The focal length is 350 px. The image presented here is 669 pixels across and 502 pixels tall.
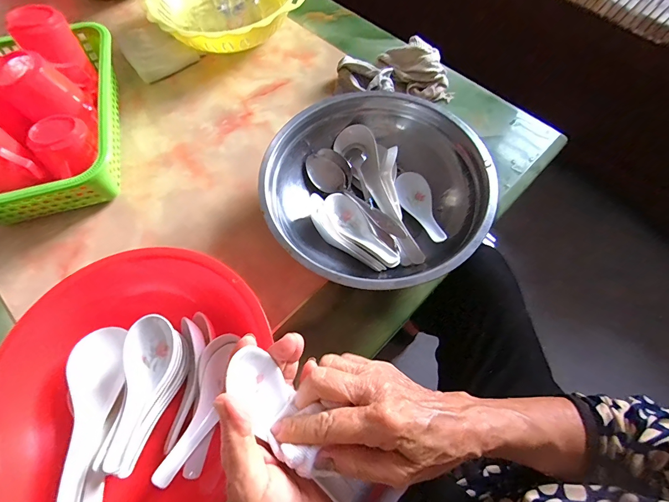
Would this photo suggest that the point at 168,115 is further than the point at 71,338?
Yes

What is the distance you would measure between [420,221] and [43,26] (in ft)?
1.73

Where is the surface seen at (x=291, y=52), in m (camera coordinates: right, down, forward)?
(-0.073, -0.333, 0.581)

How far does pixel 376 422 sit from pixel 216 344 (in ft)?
0.65

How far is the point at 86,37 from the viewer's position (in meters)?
0.51

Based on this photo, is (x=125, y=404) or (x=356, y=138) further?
(x=356, y=138)

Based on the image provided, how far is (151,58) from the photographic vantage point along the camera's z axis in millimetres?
574

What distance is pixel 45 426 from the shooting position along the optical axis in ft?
1.03

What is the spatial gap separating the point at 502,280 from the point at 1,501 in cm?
55.4

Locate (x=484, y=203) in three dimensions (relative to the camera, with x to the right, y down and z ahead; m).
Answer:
(0.166, -0.053, 0.384)

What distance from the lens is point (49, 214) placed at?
454 millimetres

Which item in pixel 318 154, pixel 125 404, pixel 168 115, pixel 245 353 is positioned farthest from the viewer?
pixel 168 115

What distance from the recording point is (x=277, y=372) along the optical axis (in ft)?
0.88

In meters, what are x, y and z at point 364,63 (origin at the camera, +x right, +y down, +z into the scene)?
(0.045, -0.284, 0.524)

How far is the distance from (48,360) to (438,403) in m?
0.36

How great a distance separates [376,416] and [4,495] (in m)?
0.30

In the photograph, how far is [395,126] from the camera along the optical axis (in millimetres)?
444

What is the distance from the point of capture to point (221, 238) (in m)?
0.44

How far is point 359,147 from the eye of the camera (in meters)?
0.46

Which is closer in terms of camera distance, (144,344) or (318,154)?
(144,344)

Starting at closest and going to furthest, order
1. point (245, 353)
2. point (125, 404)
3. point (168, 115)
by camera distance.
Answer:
point (245, 353) < point (125, 404) < point (168, 115)

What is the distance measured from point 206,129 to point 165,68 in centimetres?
15.9

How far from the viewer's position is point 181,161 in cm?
49.2
